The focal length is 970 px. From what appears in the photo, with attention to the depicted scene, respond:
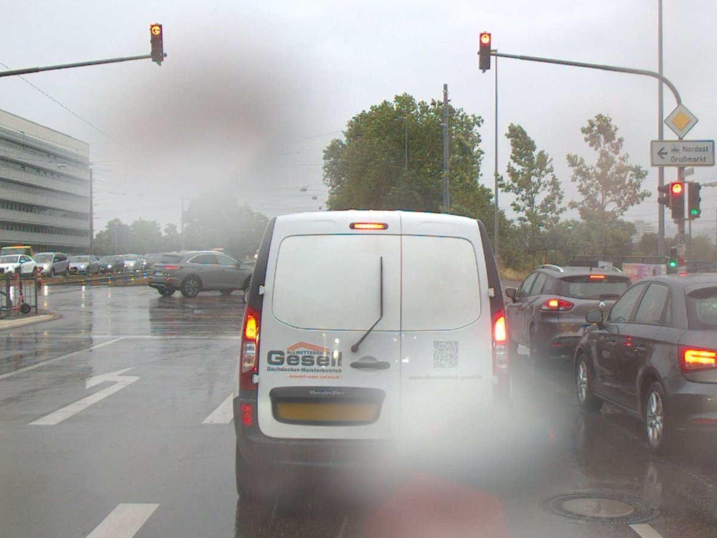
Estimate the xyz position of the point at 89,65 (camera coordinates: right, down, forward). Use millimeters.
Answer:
(-6302, -4545, 23068)

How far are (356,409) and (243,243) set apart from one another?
3.80ft

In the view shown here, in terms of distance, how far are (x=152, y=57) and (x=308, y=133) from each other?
18.1m

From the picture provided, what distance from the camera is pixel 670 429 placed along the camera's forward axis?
752 cm

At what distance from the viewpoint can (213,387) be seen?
18.8 feet

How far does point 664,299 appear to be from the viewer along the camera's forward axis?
7432 millimetres

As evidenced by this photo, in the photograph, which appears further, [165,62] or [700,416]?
[165,62]

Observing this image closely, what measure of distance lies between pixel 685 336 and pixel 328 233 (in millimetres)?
3197

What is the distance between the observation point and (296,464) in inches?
222

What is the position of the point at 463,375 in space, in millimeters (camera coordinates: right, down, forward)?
(625, 602, 5778)

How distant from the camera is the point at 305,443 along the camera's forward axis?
18.7ft

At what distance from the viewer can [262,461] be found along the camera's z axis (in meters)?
5.68

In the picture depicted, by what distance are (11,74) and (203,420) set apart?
19.6 m

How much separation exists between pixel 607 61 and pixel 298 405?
753 inches

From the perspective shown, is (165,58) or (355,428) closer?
(355,428)

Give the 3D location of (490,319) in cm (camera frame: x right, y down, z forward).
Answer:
(79, 29, 576)

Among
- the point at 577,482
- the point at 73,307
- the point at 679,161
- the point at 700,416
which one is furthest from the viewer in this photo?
the point at 73,307

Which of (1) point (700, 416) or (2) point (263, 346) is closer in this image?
(2) point (263, 346)

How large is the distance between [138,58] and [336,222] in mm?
18466

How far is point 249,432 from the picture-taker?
18.9ft

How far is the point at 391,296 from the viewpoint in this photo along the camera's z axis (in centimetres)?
575

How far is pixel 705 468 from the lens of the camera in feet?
23.6

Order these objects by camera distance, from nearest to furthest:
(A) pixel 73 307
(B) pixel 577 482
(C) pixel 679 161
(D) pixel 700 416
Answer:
(B) pixel 577 482, (D) pixel 700 416, (C) pixel 679 161, (A) pixel 73 307
